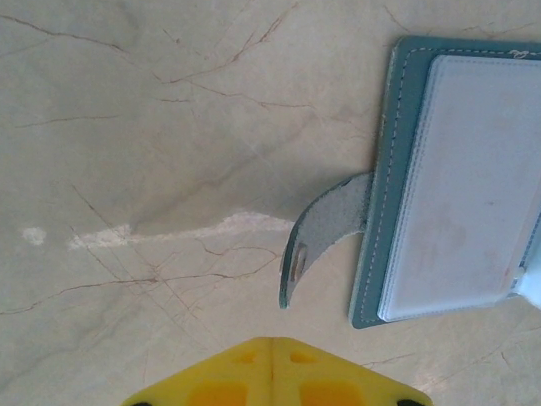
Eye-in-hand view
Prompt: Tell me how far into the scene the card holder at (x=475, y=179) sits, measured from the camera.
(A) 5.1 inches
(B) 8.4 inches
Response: A

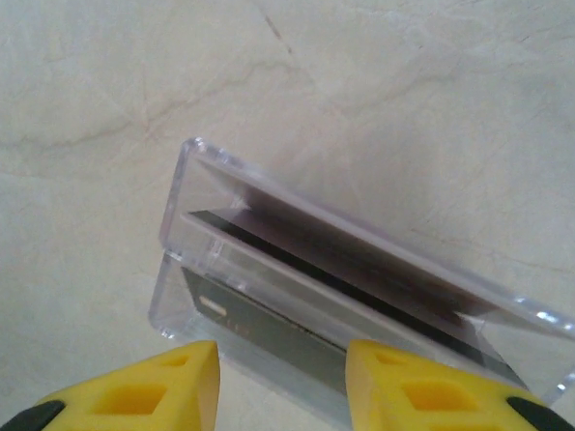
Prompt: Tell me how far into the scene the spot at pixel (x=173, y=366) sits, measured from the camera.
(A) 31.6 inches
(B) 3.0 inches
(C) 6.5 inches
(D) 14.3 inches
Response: B

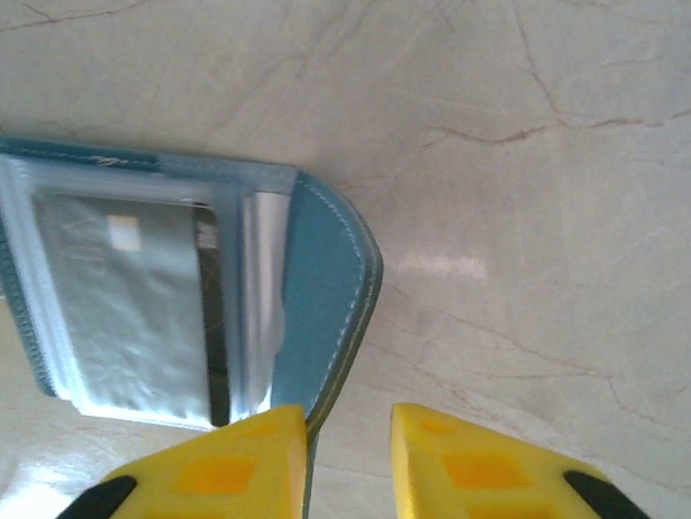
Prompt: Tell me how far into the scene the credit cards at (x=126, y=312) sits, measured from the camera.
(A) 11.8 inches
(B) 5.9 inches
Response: B

